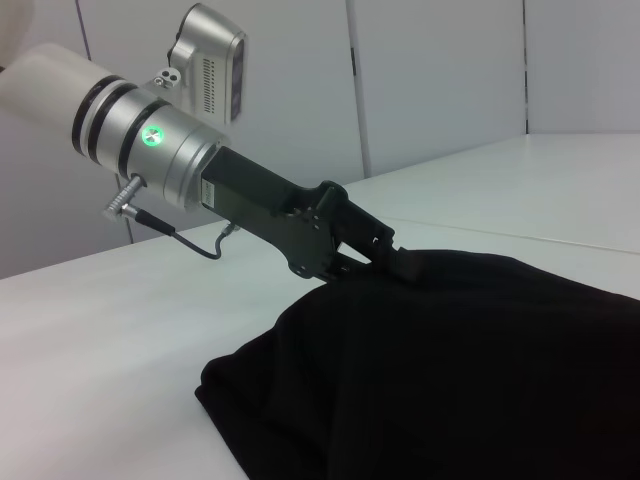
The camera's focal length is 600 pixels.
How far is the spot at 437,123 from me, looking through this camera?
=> From where the picture was taken, the spot at 437,123 is about 112.1 centimetres away.
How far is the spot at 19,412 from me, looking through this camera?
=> From where the picture was taken, the spot at 19,412 is about 39.0 centimetres away.
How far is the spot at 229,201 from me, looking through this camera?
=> From where the picture was taken, the spot at 229,201 is about 36.4 centimetres away.
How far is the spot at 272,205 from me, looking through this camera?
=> From where the picture was taken, the spot at 272,205 is about 35.4 centimetres away.
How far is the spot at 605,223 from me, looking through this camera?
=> From where the picture was taken, the spot at 605,223 is about 60.1 centimetres away.
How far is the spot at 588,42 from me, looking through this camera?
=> From where the picture was taken, the spot at 588,42 is about 108.5 centimetres away.
